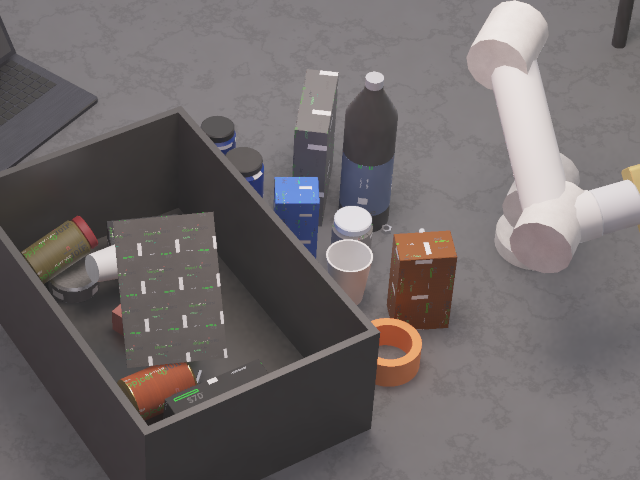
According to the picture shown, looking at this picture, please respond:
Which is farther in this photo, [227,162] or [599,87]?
[599,87]

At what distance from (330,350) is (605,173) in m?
0.86

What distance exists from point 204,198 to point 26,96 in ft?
1.61

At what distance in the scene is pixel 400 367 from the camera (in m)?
3.20

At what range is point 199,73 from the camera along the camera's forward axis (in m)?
3.77

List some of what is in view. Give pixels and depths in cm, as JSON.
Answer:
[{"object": "book", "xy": [170, 289], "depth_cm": 313.3}, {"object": "can", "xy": [73, 284], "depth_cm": 330.9}]

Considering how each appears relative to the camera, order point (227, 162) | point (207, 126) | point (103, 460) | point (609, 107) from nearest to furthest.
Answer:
point (103, 460) → point (227, 162) → point (207, 126) → point (609, 107)

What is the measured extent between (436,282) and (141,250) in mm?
483

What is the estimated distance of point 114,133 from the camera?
10.852 ft

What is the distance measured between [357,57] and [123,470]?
1144 mm

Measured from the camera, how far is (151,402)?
3106mm

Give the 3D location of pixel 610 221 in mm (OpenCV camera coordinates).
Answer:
(452, -29, 3139)

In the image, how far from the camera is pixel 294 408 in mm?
3011

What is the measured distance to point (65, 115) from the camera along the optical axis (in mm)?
3652

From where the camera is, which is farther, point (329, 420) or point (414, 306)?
point (414, 306)

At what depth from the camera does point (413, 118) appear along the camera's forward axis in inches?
146.02

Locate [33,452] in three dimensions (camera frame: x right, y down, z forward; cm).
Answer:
(-44.0, 32.6, 309.8)

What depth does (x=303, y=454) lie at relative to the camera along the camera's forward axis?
10.180ft
